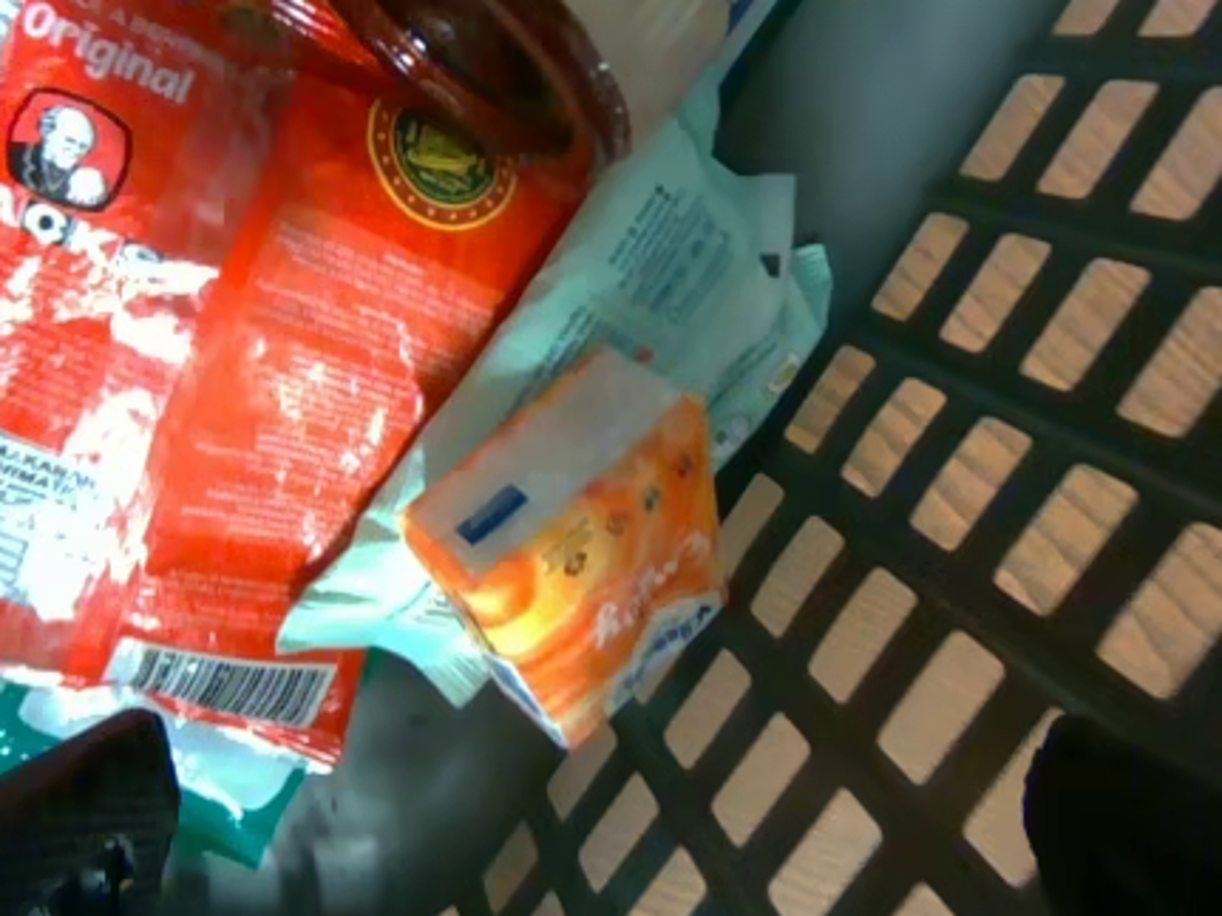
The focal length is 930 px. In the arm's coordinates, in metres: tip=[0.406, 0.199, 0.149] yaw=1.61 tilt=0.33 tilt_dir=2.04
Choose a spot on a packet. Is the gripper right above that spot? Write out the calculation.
Packet: pixel (565, 531)
Going straight down, the gripper lands at: (485, 552)
Gap right in the picture ≈ 0.013 m
Gap up in the picture ≈ 0.001 m
Picture right, in the arm's axes = (cos(yaw), sin(yaw)) = (cos(1.61), sin(1.61)) = (-0.039, 0.999)
Picture up, in the arm's axes = (-sin(yaw), cos(yaw)) = (-0.999, -0.039)
Move = gap right · picture right + gap up · picture up = 0.013 · (-0.039, 0.999) + 0.001 · (-0.999, -0.039) = (-0.002, 0.013) m
Target = tip + move = (0.406, 0.199) + (-0.002, 0.013) = (0.404, 0.212) m
Distance to move = √((-0.002)² + 0.013²) = 0.013 m
Lined up (within 0.02 m)? 0.013 < 0.02, so yes
